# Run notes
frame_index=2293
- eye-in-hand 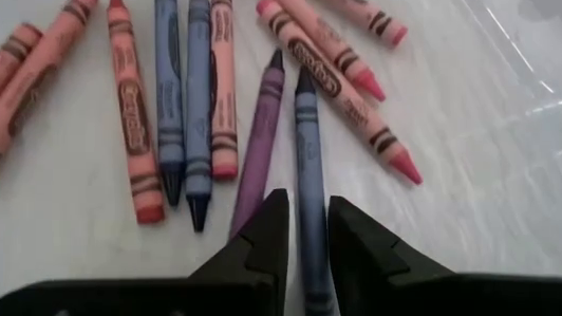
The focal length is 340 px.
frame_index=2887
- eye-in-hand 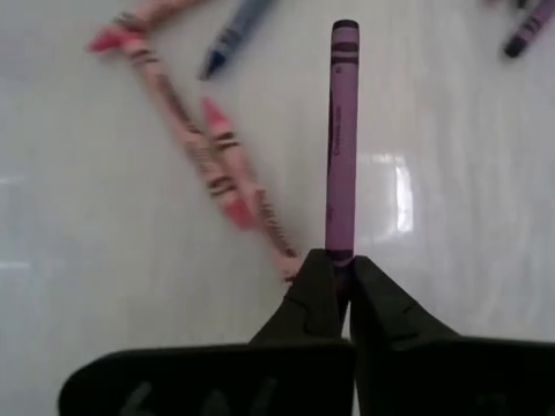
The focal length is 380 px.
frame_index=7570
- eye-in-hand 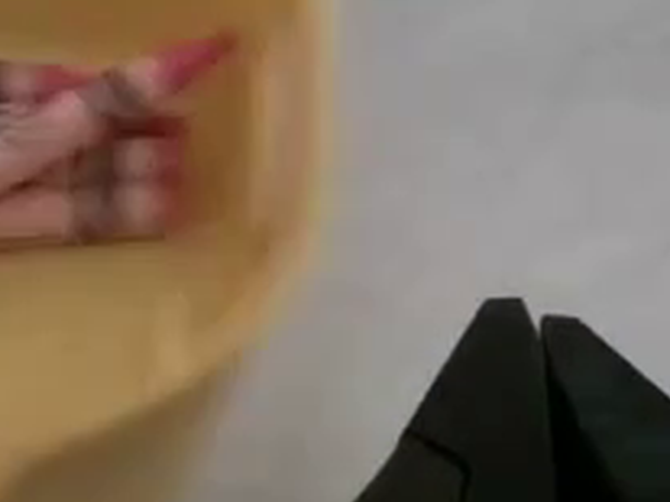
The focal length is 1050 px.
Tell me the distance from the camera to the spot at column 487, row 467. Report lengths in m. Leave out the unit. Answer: 0.070
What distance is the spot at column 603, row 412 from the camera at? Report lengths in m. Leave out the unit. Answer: 0.078
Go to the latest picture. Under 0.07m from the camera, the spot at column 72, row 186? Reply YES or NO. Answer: NO
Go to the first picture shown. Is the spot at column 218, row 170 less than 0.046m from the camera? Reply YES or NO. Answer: NO
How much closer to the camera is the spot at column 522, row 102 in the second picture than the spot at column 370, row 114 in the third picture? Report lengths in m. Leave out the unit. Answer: 0.041
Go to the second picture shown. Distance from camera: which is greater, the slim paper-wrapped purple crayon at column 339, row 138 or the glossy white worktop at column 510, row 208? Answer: glossy white worktop
